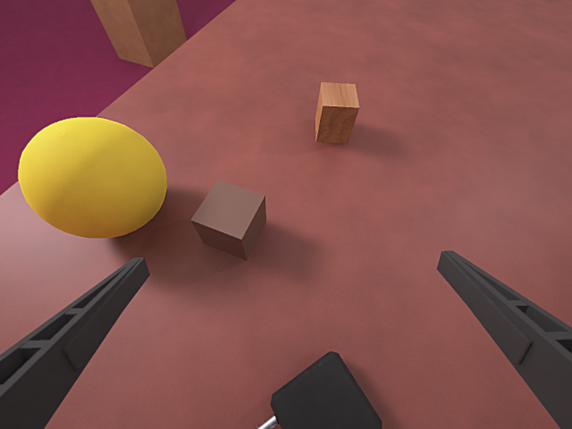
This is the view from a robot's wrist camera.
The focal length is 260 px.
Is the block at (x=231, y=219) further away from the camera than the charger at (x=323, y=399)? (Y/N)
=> Y
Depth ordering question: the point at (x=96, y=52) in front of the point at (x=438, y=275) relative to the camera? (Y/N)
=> N
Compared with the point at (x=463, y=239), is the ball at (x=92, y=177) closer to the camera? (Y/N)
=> Y
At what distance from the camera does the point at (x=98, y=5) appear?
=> It's about 1540 millimetres away.
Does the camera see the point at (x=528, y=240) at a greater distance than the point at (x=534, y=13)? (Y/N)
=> N
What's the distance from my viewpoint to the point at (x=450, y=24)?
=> Maybe 340 millimetres.
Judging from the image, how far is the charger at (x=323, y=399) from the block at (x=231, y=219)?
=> They're about 96 millimetres apart.
